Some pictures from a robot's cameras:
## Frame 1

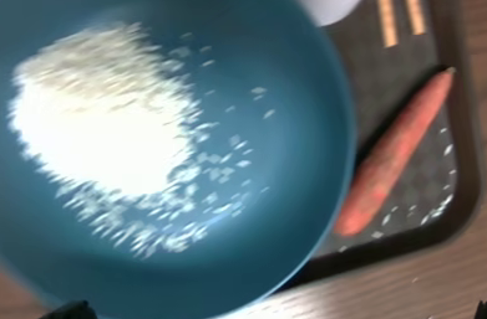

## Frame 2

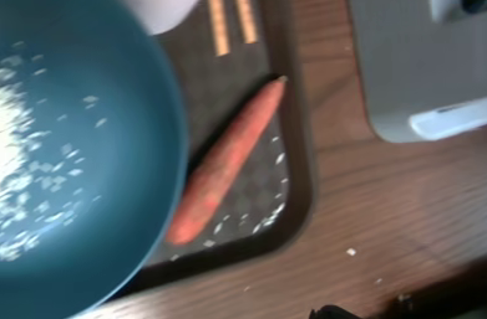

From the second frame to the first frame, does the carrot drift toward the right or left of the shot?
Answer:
right
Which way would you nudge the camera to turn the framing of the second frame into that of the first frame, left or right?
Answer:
left
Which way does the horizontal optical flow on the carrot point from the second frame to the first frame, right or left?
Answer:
right
